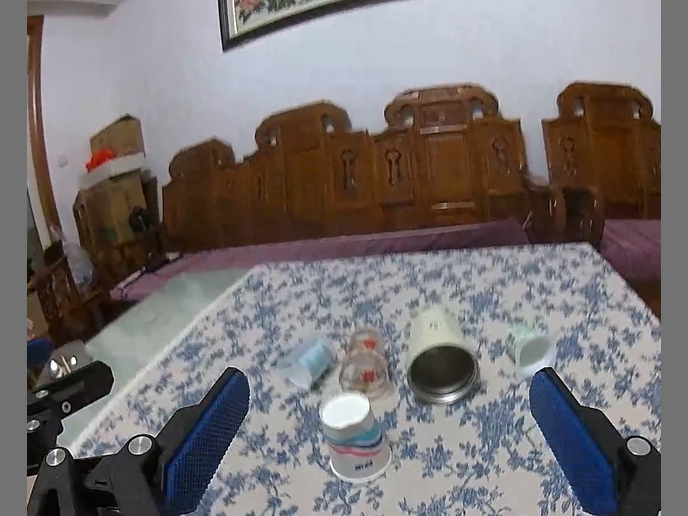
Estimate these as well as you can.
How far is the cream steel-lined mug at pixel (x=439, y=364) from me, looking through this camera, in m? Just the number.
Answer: 0.434
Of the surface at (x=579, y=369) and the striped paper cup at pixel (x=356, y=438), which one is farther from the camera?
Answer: surface at (x=579, y=369)
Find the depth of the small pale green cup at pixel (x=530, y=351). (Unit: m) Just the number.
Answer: 0.404
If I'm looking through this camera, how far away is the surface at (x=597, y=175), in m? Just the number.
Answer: 1.233
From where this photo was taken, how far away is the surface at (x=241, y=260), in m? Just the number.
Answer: 1.623
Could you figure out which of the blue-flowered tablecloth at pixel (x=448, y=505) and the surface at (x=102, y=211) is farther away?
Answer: surface at (x=102, y=211)
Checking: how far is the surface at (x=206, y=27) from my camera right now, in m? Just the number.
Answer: 1.675
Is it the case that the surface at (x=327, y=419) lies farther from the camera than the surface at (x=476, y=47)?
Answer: no
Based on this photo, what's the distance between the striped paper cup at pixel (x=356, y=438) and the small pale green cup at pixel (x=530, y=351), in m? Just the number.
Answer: 0.262
